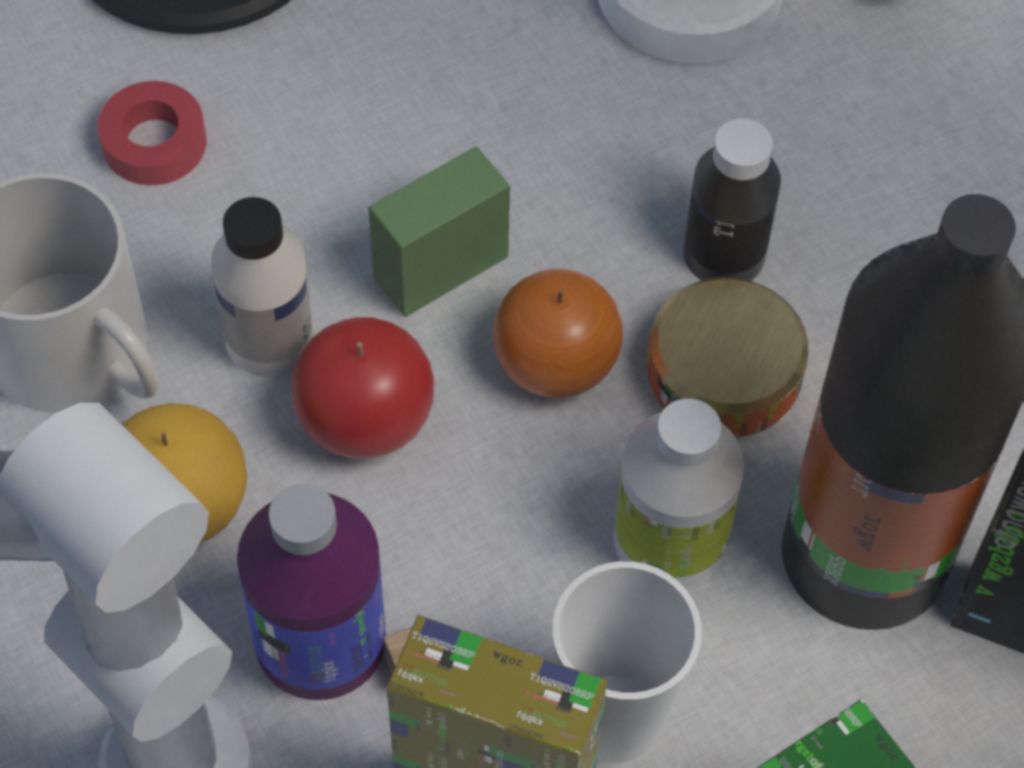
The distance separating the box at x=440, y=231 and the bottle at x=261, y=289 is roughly 0.11 m.
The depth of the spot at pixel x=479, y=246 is 1.26 m.
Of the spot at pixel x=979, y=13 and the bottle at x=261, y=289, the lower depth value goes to the bottle at x=261, y=289.
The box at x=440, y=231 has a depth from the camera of 1.22 m.
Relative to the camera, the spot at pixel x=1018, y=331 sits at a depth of 0.97 m.
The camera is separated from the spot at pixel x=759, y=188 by 1.21 m.
